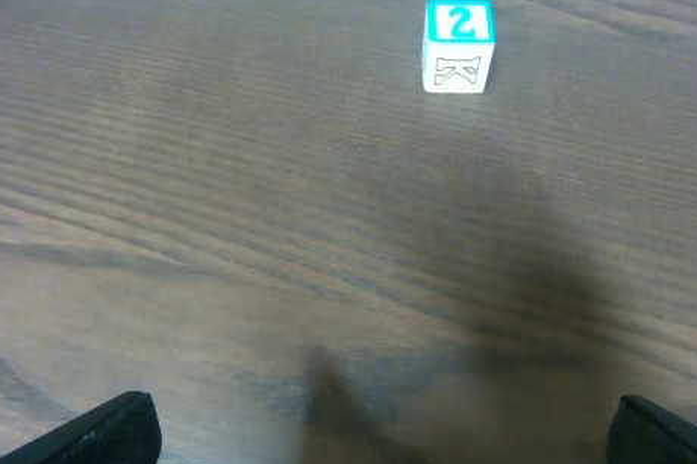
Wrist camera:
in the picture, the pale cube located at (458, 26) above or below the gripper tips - above
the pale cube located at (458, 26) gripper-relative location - 3.5 centimetres to the right, 6.4 centimetres up and 16.6 centimetres forward
